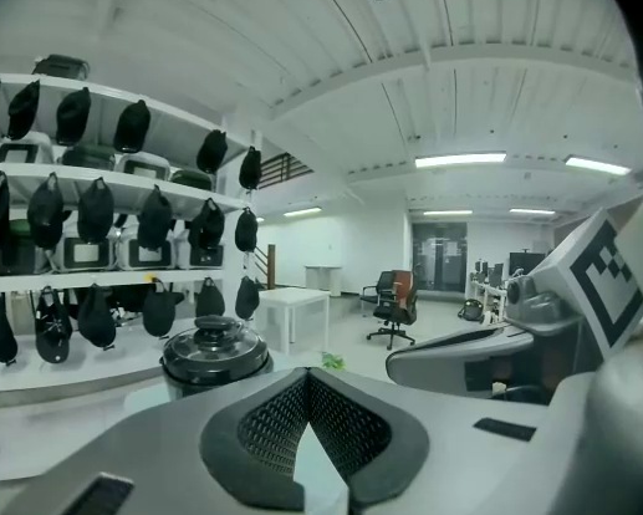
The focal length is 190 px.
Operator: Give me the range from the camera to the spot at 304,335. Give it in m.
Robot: about 2.65 meters
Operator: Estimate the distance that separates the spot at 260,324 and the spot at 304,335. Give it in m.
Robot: about 0.75 meters
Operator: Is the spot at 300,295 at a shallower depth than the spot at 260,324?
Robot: yes
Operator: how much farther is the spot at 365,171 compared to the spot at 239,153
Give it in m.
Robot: about 2.24 meters
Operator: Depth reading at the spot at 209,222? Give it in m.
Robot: about 0.82 meters
